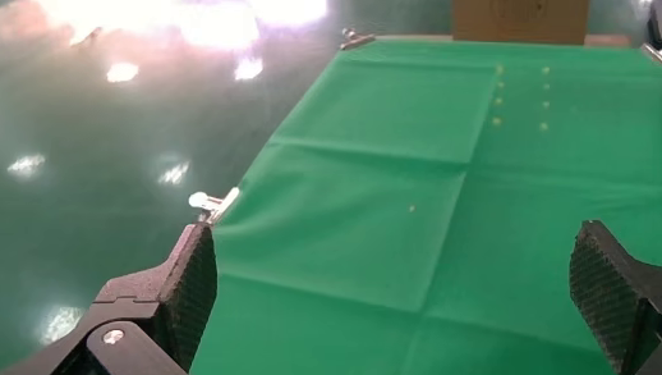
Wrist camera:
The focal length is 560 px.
Of the spot at x=548, y=367 and the spot at x=258, y=204, is the latter farther from the camera? Reply YES or NO. YES
checking depth order, the spot at x=502, y=183 or the spot at x=386, y=333 nearer the camera? Use a full sentence. Comparing how far the spot at x=502, y=183 and the spot at x=386, y=333 are from the camera, the nearer is the spot at x=386, y=333.
Estimate depth: the spot at x=515, y=191. Give it in cm. Roughly is fine. Use a full sentence. In this image, the depth of the spot at x=515, y=191 is roughly 69 centimetres.
Depth to the spot at x=302, y=266, please. Give it in cm. Roughly is fine. Use a full sentence. The distance between the lens and the spot at x=302, y=266 is 65 centimetres.
